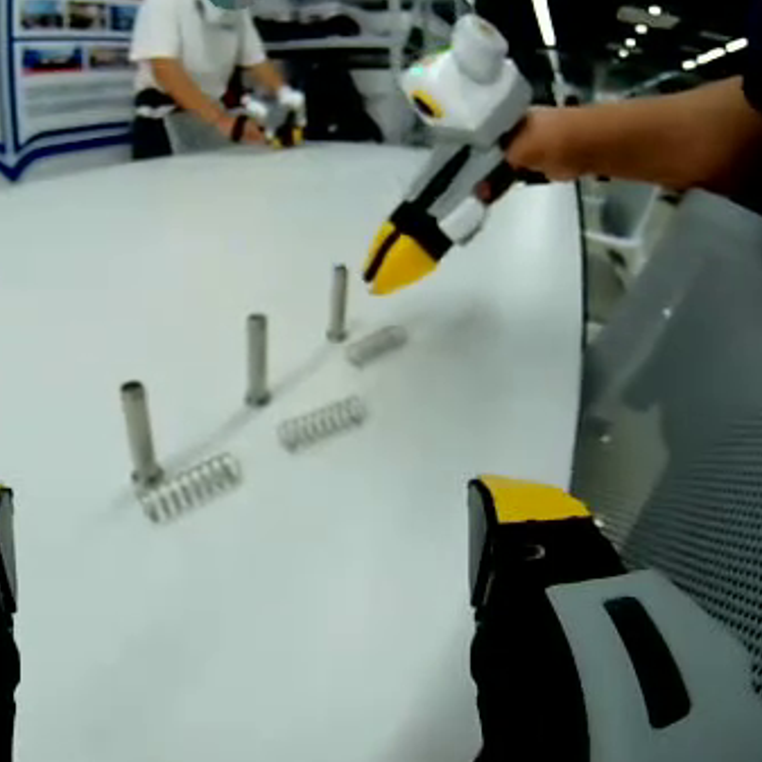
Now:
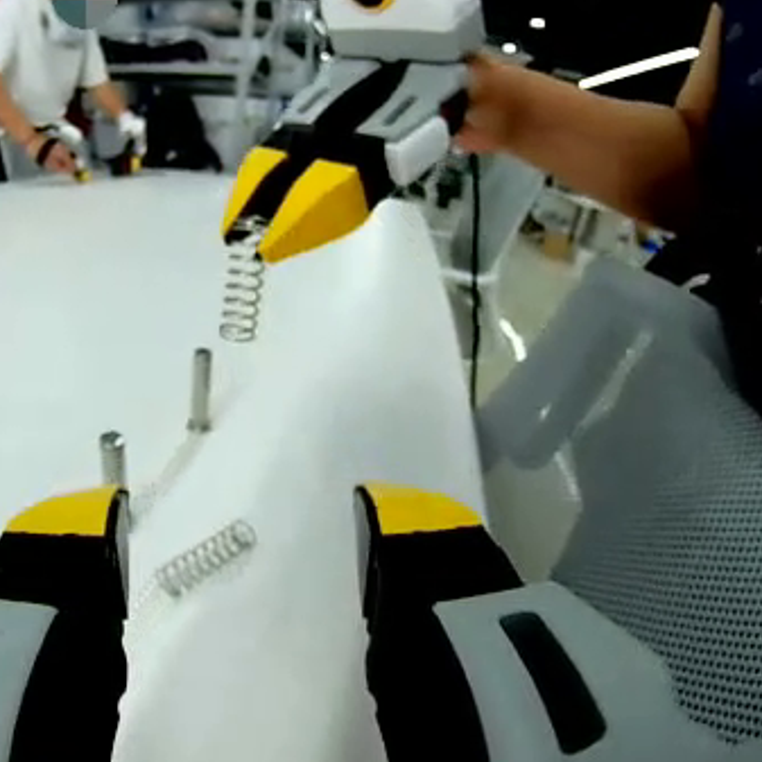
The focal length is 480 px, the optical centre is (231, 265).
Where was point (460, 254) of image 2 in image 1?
[606, 220]
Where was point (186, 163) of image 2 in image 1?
[347, 136]
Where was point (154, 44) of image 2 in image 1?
[307, 21]
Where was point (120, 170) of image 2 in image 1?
[285, 142]
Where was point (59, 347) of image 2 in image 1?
[223, 280]
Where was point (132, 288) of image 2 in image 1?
[290, 237]
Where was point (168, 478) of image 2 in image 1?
[305, 375]
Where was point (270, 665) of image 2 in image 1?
[361, 521]
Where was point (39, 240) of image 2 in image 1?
[206, 202]
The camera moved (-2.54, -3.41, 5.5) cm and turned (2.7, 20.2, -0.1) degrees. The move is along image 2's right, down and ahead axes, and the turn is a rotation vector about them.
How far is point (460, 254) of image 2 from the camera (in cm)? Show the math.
Same point in image 1: (606, 220)
Lens distortion: too large to triangulate
Estimated depth ≈ 120.5 cm
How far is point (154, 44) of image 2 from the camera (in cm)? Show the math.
Same point in image 1: (307, 21)
Lens distortion: too large to triangulate
Estimated depth ≈ 248.9 cm
